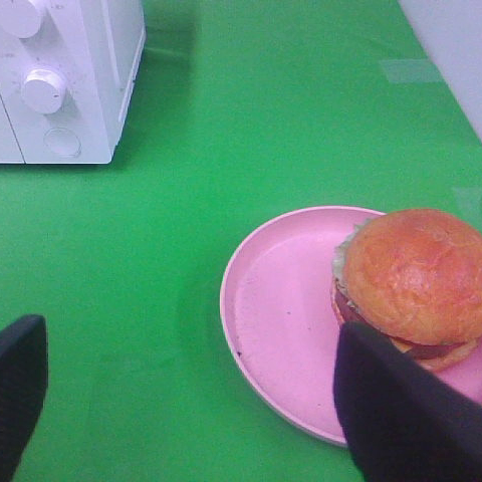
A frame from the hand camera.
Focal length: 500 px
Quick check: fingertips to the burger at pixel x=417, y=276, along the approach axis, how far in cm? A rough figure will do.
17 cm
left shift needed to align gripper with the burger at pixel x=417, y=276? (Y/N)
N
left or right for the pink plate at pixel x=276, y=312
right
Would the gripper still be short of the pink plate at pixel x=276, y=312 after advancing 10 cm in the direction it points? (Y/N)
Y
